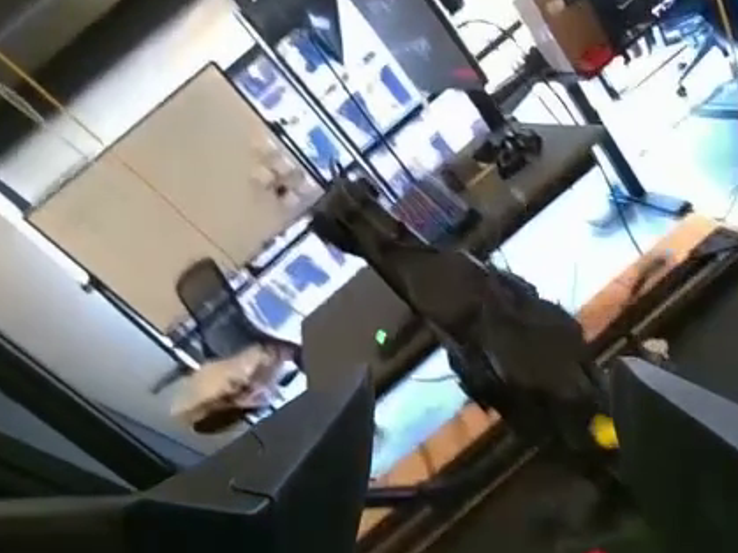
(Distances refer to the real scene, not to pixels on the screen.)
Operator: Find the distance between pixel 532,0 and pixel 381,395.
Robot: approximately 1.94 m
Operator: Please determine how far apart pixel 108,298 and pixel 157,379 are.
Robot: approximately 0.55 m
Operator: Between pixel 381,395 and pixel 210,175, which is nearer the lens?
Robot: pixel 381,395
